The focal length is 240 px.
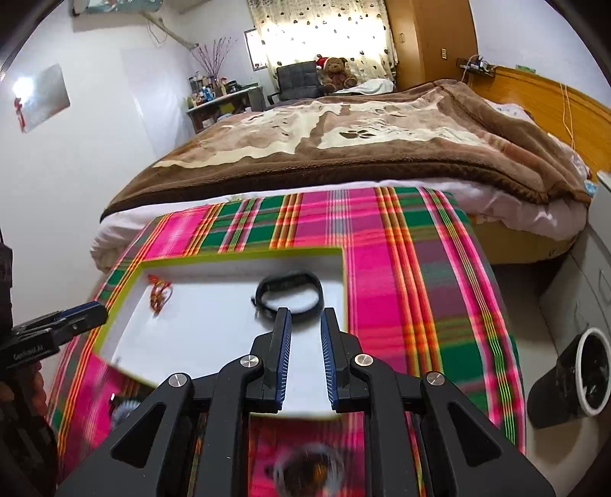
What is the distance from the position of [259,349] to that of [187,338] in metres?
0.166

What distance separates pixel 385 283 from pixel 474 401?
14.1 cm

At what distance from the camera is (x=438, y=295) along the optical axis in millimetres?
193

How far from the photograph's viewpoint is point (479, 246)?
0.217 m

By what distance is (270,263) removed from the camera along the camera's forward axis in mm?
244

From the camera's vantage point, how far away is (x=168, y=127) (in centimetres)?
166.7

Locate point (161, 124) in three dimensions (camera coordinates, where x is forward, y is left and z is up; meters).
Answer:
(1.569, 1.270, 1.179)

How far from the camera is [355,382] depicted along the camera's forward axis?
0.235ft

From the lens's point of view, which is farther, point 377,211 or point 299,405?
point 377,211

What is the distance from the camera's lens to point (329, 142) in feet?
2.335

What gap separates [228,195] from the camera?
52.0 centimetres

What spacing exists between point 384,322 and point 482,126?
1087 millimetres

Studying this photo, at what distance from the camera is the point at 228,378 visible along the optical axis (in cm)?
6.8

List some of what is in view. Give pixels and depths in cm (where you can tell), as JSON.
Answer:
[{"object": "red cord bracelet", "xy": [159, 293]}, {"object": "black bin", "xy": [581, 371]}, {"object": "black wristband", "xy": [291, 291], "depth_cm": 23.2}]

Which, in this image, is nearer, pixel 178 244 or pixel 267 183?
pixel 178 244

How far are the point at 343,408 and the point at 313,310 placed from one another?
0.443 ft

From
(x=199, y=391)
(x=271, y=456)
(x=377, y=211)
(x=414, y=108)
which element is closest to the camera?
(x=199, y=391)

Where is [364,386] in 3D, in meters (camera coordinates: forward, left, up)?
(0.069, -0.020, -0.044)
